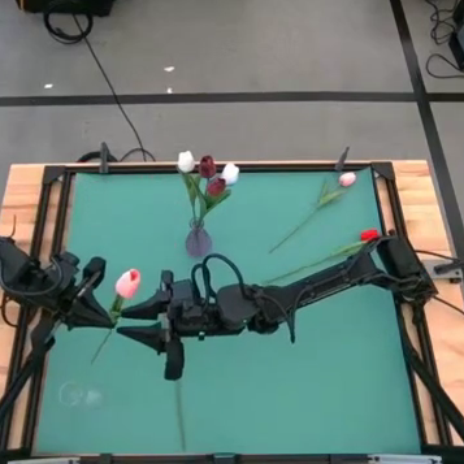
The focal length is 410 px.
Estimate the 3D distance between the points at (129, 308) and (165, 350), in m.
0.091
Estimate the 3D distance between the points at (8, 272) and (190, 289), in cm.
27.2
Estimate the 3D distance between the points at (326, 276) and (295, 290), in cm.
5.7
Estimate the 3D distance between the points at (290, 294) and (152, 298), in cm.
23.2
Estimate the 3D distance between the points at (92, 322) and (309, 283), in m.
0.369
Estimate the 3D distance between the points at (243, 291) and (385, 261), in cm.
26.6
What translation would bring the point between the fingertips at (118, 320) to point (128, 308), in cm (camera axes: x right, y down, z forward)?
1.2, -1.7, 1.1
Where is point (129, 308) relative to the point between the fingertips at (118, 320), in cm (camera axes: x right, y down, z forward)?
1.5, -1.7, 1.1
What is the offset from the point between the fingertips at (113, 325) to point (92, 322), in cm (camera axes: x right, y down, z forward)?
-3.3, -0.6, -0.7
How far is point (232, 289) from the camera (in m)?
0.628
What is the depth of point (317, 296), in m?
0.685
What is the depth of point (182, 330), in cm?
66.7
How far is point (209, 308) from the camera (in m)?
0.684
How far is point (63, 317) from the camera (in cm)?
67.6
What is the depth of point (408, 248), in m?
0.696
